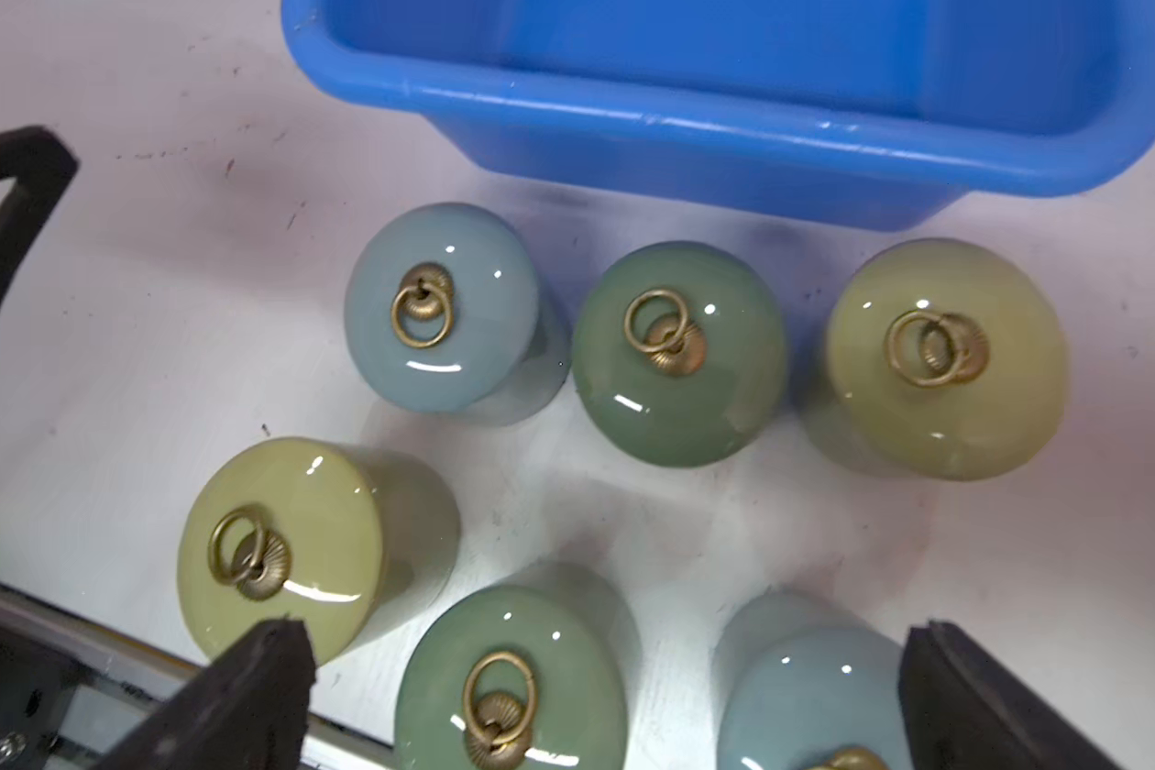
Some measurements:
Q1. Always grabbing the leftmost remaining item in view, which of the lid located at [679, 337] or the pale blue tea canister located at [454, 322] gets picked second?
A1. the lid

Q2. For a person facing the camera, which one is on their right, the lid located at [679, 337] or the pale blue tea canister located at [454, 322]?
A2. the pale blue tea canister

